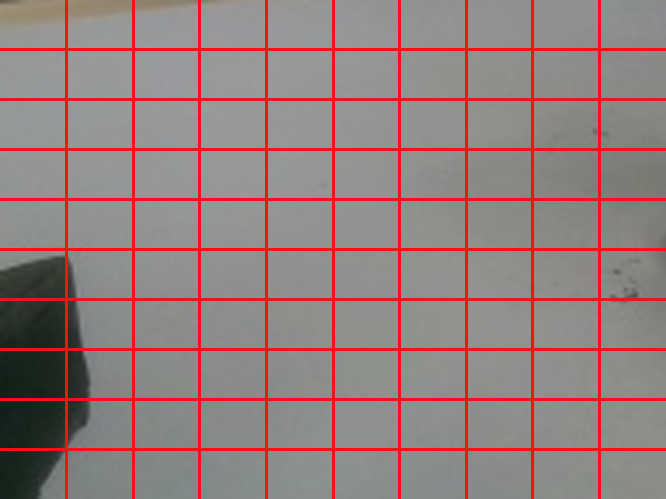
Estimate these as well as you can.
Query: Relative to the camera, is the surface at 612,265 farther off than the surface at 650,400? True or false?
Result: True
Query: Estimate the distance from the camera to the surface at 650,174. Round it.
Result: Maybe 32 cm.
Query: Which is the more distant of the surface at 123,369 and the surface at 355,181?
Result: The surface at 355,181 is the more distant one.
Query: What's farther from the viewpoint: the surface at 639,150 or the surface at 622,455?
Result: Farther: the surface at 639,150
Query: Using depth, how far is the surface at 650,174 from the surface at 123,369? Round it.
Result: Close to 24 cm.
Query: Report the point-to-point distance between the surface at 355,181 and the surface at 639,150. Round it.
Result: Somewhere around 14 cm.
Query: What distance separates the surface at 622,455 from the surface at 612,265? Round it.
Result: Looks like 9 cm.
